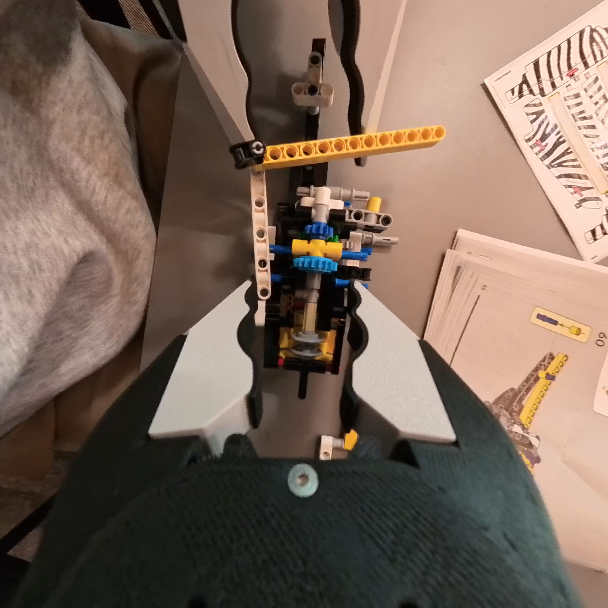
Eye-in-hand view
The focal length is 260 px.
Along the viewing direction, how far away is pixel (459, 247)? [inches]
6.9 inches
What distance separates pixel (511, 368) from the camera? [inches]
6.9 inches
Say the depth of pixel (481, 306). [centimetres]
17.6 centimetres
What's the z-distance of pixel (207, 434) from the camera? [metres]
0.062 metres
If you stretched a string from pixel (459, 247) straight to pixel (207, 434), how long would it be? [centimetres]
18.5 centimetres
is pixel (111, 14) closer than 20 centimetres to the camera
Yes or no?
no
